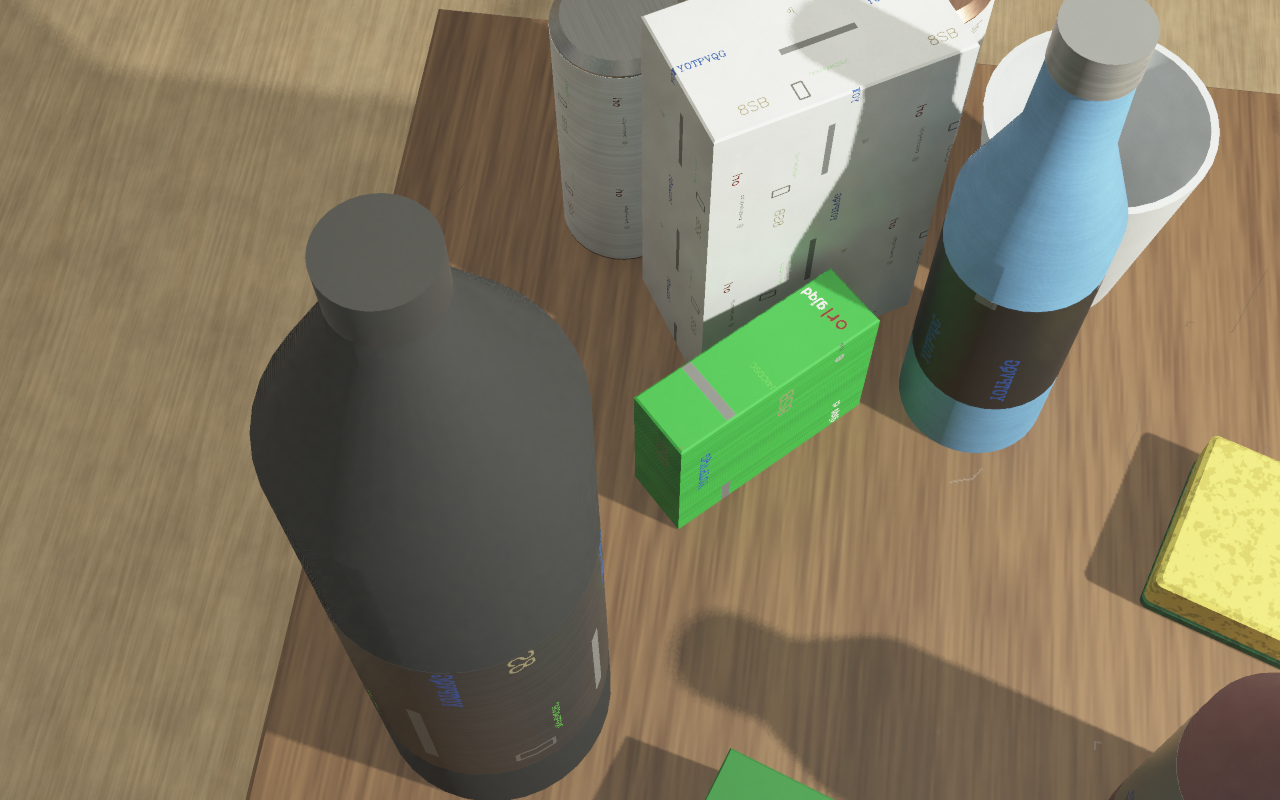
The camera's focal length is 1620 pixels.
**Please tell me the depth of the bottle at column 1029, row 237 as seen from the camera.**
about 53.6cm

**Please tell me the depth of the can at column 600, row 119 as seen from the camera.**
about 62.0cm

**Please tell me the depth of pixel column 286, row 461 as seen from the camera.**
about 39.4cm

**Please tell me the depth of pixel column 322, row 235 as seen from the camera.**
about 34.9cm

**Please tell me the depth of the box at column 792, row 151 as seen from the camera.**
about 55.4cm

